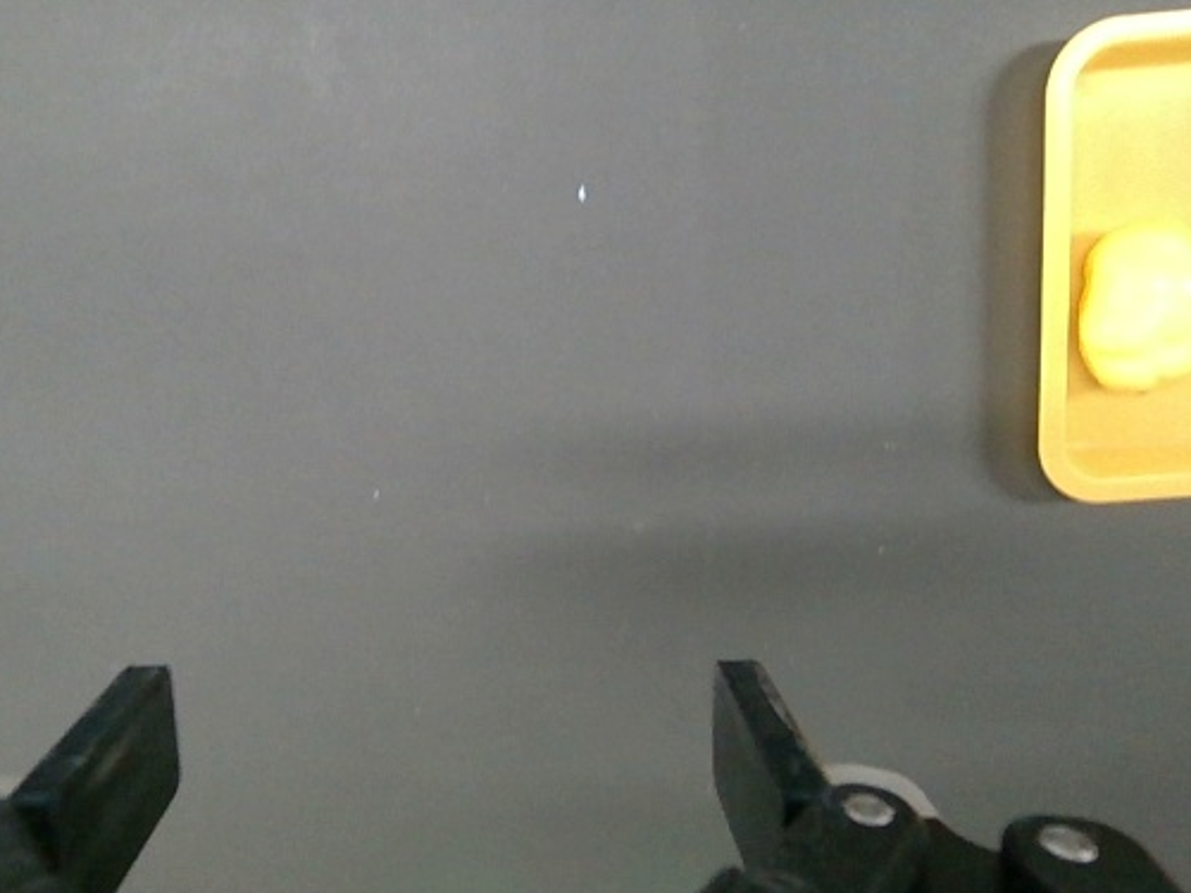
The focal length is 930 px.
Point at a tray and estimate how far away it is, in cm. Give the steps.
Location: (1151, 120)
Edge pixels: (1149, 15), (1149, 498)
Apparent size = 498 - 15 = 483 px
Real size: about 26.3 cm
Distance = focal length * real size / apparent size = 930 * 26.3 / 483 = 50.6 cm
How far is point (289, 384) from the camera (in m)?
0.546
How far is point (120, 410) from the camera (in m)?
0.552
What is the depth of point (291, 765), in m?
0.588
